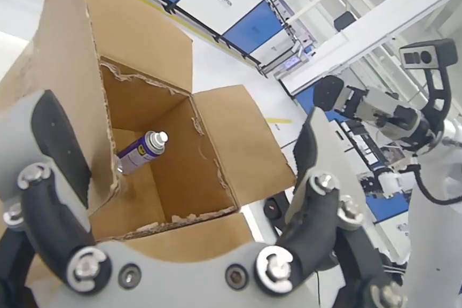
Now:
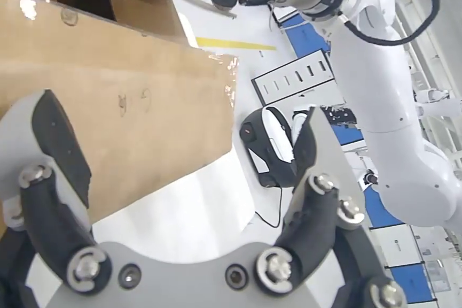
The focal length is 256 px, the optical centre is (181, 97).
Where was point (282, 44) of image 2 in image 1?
[298, 116]
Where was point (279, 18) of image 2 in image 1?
[292, 91]
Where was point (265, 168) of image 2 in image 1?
hidden
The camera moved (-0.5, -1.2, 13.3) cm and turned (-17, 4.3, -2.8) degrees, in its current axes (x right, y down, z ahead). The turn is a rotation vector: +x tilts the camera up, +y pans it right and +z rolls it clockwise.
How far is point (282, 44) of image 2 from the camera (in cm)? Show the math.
Same point in image 1: (298, 116)
Lens distortion: small
Without the rotation = (298, 116) rotated by (17, -4.3, 2.8) degrees = (278, 45)
Shift in x = 278 - 282 = -4 px, too small to triangulate
Depth by eye ≈ 497.0 cm
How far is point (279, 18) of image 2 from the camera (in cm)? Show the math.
Same point in image 1: (292, 91)
Lens distortion: small
Without the rotation = (292, 91) rotated by (17, -4.3, 2.8) degrees = (277, 19)
Shift in x = 277 - 279 = -2 px, too small to triangulate
Depth by eye ≈ 526.3 cm
